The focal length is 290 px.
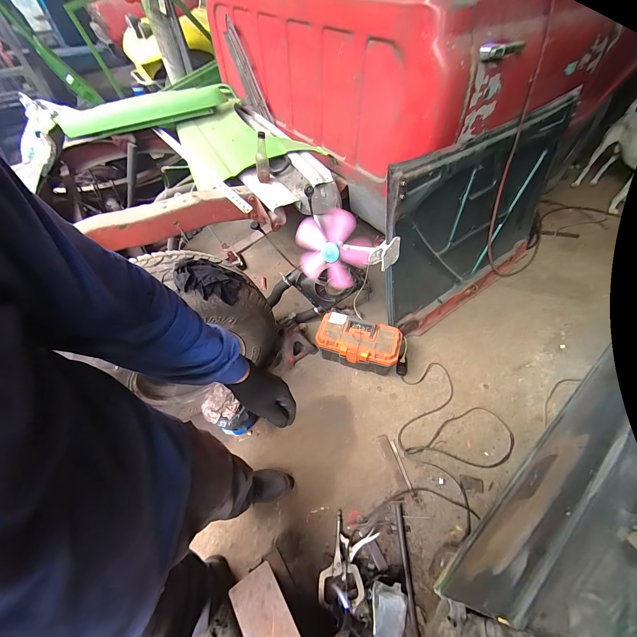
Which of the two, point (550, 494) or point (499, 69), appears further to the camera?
point (499, 69)

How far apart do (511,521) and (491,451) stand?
3.000 feet

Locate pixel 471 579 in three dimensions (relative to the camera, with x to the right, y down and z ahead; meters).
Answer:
(0.227, 0.387, 0.424)

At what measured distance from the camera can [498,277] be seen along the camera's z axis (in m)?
1.829

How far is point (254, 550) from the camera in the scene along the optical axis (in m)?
1.072

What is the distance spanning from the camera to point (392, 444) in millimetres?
1249

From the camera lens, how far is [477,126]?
1.157 metres

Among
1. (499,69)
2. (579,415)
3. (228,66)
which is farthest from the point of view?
(228,66)

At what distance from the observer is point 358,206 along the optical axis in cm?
158.2

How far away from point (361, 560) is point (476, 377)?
95.1 cm

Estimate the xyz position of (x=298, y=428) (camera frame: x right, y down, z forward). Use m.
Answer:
(-0.093, 0.504, 1.311)

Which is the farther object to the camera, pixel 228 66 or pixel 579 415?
pixel 228 66

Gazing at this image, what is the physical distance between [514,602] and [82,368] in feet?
1.850

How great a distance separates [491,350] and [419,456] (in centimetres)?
71.7

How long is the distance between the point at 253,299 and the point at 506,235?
1640 millimetres

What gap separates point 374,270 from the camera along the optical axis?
1.557 metres

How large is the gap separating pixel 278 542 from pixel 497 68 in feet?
6.313

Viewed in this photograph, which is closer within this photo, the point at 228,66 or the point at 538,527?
the point at 538,527

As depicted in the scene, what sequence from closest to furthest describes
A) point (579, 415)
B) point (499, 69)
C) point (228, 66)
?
point (579, 415), point (499, 69), point (228, 66)

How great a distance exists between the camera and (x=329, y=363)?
150.9 cm

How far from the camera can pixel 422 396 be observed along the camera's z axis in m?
1.396

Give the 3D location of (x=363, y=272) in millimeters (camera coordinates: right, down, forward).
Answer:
(243, -248, 1542)

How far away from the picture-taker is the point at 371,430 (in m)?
1.290
